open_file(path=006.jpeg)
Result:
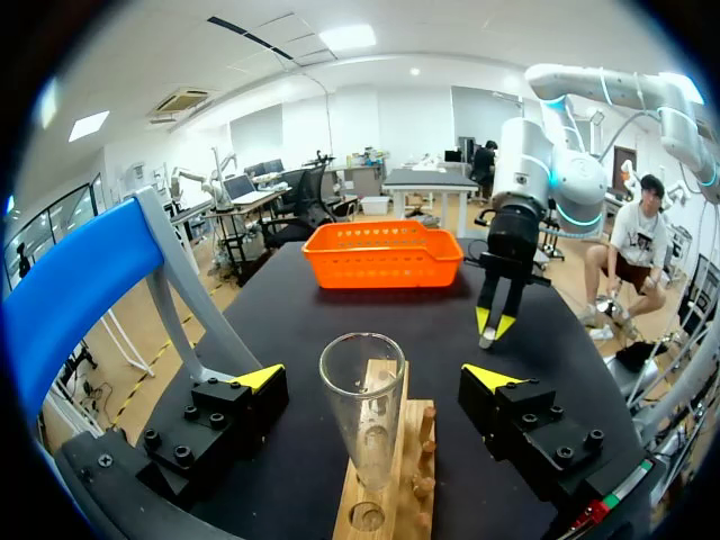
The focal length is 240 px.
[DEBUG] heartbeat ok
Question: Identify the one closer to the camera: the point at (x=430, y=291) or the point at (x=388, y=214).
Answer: the point at (x=430, y=291)

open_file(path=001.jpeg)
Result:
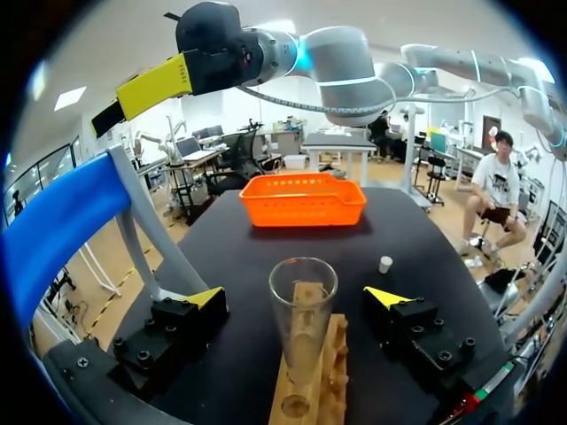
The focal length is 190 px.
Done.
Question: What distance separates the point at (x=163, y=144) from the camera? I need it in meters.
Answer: approximately 1.96 m

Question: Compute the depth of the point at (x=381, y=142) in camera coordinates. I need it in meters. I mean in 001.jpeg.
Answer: approximately 3.98 m

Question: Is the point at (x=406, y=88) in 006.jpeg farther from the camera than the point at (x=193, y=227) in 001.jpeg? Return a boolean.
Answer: true

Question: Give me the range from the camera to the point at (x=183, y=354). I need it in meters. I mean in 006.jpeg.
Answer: approximately 0.24 m

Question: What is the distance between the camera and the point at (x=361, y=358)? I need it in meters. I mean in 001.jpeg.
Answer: approximately 0.18 m

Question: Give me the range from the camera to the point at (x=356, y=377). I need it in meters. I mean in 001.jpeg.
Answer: approximately 0.16 m

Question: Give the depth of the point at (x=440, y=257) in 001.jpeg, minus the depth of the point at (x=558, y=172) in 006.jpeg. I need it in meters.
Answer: 0.05 m

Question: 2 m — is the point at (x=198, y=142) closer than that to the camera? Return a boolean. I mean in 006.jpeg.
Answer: false

